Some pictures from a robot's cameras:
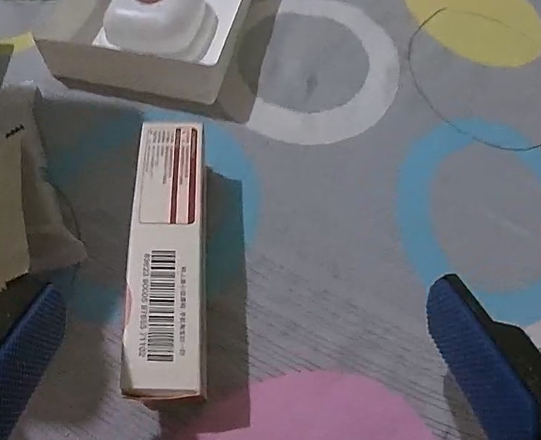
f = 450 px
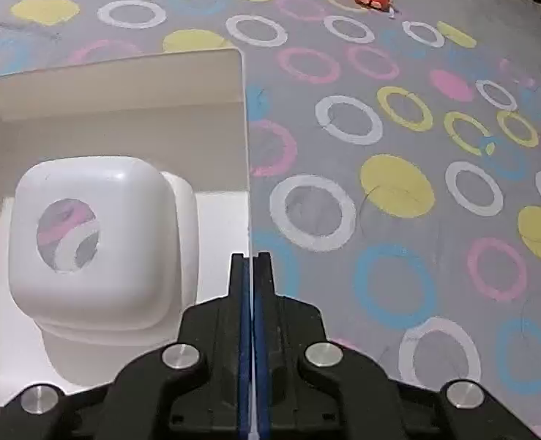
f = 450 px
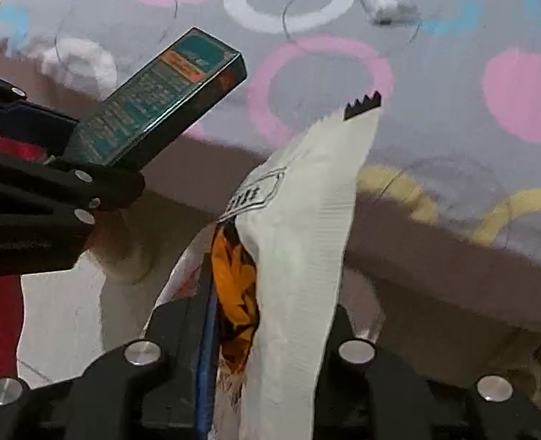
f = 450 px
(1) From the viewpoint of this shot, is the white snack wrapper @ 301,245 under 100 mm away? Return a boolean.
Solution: True
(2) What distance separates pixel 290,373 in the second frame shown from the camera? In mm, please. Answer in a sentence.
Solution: The camera is 83 mm from pixel 290,373 in the second frame shown.
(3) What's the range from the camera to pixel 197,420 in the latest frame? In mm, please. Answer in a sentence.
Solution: It's roughly 68 mm from the lens.
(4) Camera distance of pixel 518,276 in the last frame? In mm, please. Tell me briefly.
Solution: Somewhere near 324 mm.
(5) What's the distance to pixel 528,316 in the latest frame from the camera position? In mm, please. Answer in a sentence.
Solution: It's 442 mm away.
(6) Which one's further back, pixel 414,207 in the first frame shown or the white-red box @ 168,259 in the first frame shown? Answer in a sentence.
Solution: I think pixel 414,207 in the first frame shown.
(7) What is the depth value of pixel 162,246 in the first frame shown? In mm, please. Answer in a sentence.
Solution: I'd say 142 mm.
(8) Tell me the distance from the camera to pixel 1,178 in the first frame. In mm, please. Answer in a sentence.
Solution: Its depth is about 146 mm.
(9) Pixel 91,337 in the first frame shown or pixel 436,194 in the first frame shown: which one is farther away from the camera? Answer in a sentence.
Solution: Pixel 436,194 in the first frame shown is further.
